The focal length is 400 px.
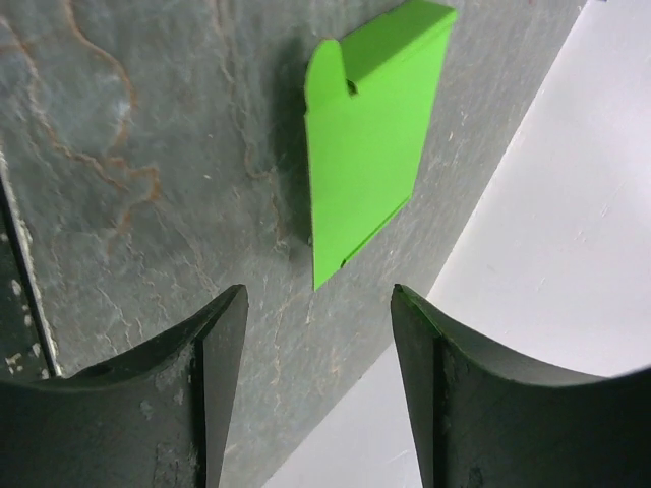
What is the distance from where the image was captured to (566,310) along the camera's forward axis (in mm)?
742

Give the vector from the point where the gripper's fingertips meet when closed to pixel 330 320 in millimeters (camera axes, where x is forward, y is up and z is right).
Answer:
(233, -55, 8)

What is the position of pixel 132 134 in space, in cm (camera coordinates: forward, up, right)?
(11.8, 3.3, -5.7)

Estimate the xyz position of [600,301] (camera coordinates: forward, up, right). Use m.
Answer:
(0.700, -0.101, 0.492)

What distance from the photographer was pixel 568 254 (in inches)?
27.72

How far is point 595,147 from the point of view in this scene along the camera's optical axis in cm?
62.1

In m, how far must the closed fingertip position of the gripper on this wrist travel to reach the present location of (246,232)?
0.060

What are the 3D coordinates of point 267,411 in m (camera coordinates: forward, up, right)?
(0.375, -0.158, -0.054)

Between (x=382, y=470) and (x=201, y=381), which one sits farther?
(x=382, y=470)

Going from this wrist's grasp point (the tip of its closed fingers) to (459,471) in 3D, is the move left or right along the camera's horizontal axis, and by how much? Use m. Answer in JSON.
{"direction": "right", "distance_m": 0.030}

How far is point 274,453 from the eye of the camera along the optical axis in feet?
1.640

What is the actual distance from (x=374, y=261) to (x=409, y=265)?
15.6 cm

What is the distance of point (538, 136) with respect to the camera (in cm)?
66.2

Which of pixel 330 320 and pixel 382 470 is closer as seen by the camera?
pixel 330 320

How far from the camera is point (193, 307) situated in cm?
19.0

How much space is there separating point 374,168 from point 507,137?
497mm

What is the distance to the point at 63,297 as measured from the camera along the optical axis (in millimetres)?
129

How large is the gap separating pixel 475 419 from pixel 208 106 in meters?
0.121

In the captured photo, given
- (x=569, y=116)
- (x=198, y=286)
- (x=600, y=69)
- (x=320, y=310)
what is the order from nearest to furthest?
(x=198, y=286)
(x=320, y=310)
(x=600, y=69)
(x=569, y=116)

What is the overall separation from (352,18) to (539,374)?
0.160 metres

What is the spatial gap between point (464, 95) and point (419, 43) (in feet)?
0.620

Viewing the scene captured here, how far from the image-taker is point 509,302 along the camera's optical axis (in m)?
0.806

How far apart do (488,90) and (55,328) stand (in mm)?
406

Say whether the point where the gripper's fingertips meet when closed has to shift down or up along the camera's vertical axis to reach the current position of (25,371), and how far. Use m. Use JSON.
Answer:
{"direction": "down", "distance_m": 0.024}

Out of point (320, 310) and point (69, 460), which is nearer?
point (69, 460)

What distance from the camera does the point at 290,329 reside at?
0.310 meters

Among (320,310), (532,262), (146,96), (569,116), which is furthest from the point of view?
(532,262)
